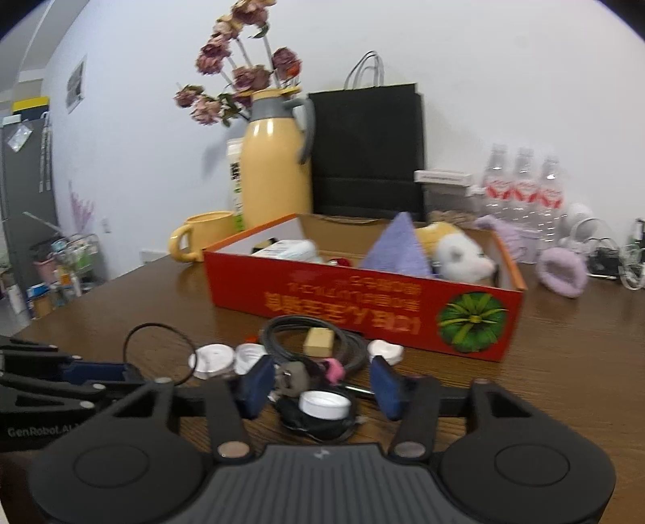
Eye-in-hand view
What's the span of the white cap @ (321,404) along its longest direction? Roughly 0.030 metres
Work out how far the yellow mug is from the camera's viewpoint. Roughly 0.480 metres
